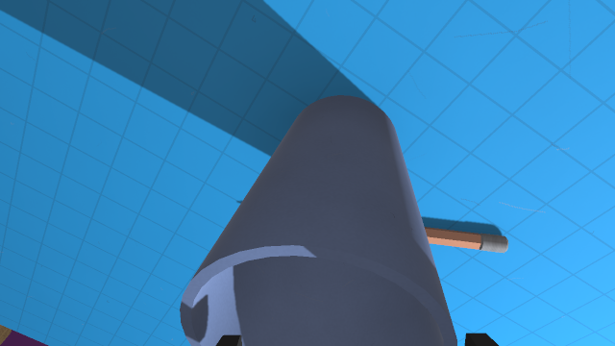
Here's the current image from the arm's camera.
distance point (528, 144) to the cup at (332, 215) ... 12 cm.
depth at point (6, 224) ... 25 cm.
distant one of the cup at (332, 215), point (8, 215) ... Point (8, 215).
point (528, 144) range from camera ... 17 cm.
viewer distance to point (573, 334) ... 23 cm.
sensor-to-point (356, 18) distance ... 15 cm.
